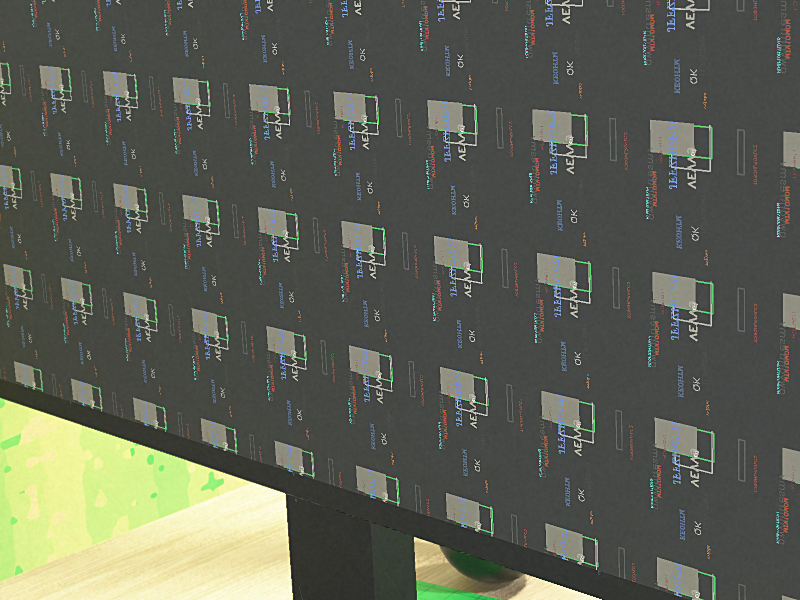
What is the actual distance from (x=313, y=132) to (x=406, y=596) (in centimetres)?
20.9

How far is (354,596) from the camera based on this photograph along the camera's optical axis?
2.505 feet

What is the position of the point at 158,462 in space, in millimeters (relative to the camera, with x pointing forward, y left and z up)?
(1205, 165, -111)

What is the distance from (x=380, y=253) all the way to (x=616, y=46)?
0.483 feet

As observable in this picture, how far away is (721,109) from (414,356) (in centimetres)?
18.0

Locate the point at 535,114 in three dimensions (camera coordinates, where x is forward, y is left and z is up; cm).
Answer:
(61.7, -4.7, 6.5)

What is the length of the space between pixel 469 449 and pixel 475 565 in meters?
0.318

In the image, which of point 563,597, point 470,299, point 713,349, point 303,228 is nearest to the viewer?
point 713,349

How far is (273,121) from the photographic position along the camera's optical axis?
2.362 feet

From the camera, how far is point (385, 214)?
2.243ft

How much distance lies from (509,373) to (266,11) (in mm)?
180

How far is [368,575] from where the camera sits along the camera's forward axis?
0.754 meters

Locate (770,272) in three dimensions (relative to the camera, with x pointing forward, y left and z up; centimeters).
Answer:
(56.0, -11.8, 0.9)

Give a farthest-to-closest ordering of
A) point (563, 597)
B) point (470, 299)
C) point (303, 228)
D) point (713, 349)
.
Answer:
point (563, 597)
point (303, 228)
point (470, 299)
point (713, 349)

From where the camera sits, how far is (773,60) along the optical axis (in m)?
0.543

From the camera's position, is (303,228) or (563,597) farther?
(563,597)

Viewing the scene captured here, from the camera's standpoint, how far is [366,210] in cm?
69.1

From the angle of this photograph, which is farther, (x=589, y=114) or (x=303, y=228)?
(x=303, y=228)

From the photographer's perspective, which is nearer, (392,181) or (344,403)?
(392,181)

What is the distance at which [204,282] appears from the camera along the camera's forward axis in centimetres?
77.7

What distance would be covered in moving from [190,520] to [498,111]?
0.569m

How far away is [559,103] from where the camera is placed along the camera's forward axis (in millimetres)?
608

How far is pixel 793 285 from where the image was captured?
55.5 cm
